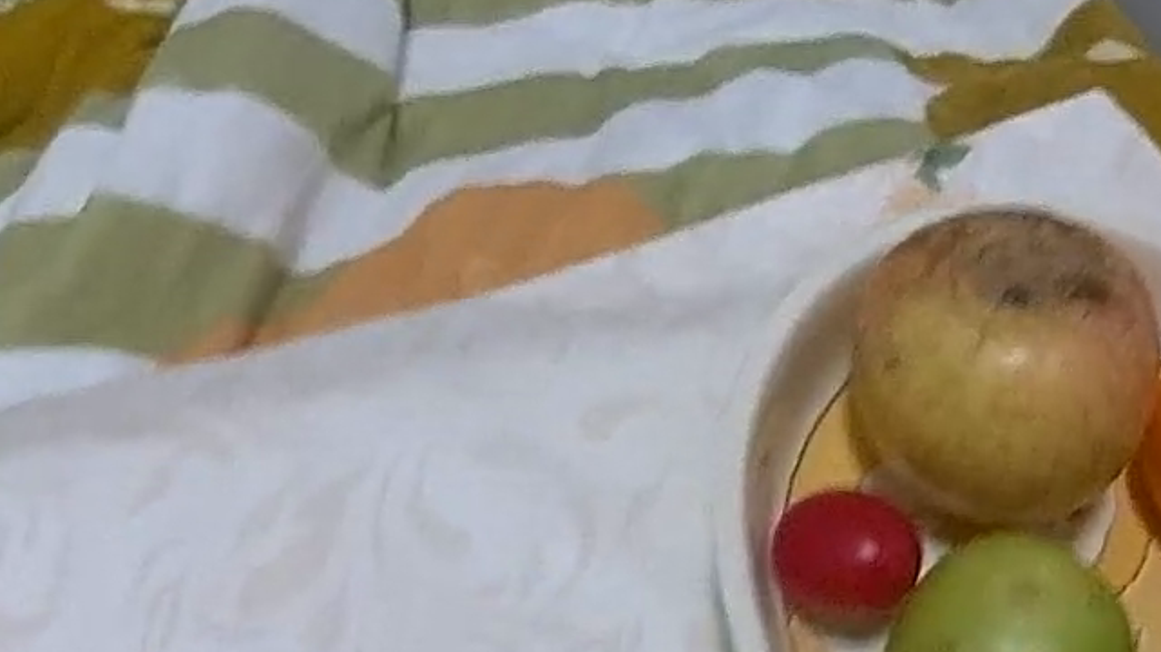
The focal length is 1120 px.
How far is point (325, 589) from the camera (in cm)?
24.7
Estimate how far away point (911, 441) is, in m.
0.222
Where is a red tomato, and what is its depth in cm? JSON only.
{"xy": [843, 558], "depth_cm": 21.4}
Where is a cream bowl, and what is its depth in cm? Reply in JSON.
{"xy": [754, 502], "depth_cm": 22.8}
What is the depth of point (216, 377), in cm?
29.3
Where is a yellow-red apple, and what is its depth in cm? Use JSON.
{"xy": [1004, 364], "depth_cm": 20.4}
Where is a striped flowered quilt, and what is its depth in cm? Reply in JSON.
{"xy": [134, 35], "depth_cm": 57.4}
